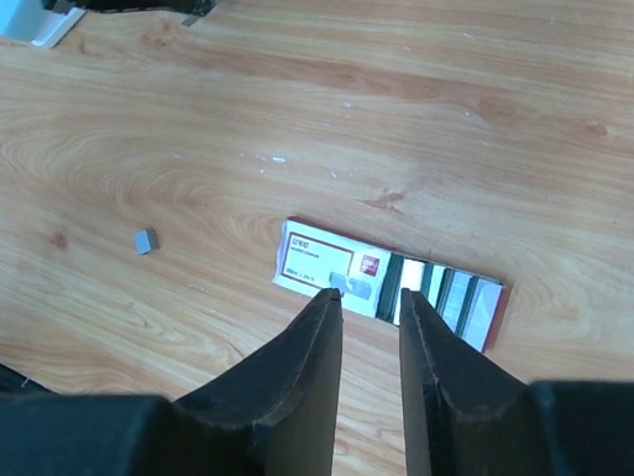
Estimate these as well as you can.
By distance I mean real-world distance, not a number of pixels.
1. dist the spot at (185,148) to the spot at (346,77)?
121 millimetres.
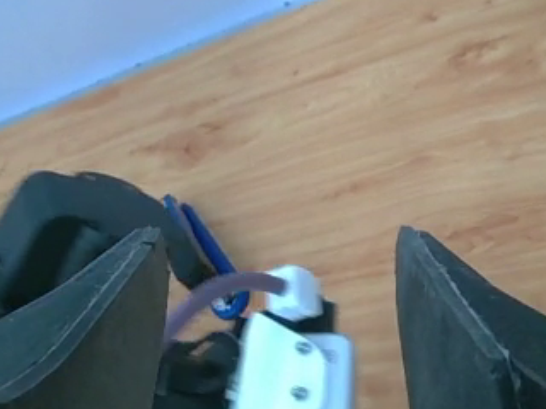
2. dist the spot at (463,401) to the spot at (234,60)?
762 millimetres.
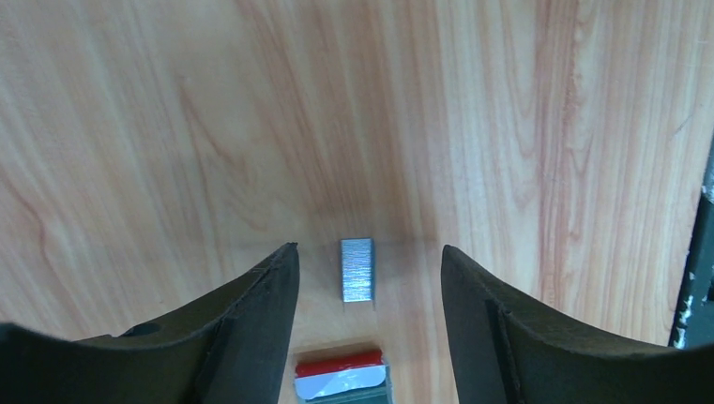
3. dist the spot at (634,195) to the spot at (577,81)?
56 millimetres.
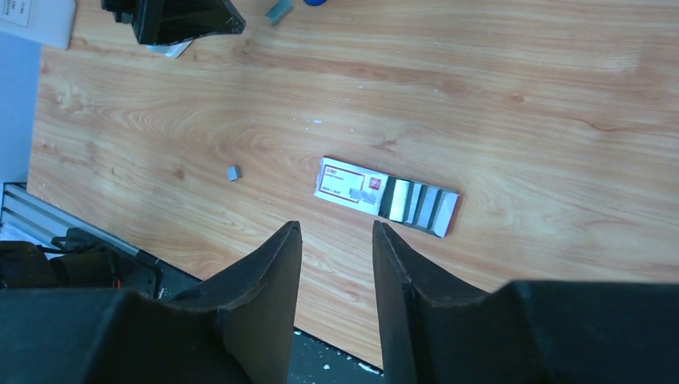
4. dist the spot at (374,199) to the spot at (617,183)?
179 millimetres.
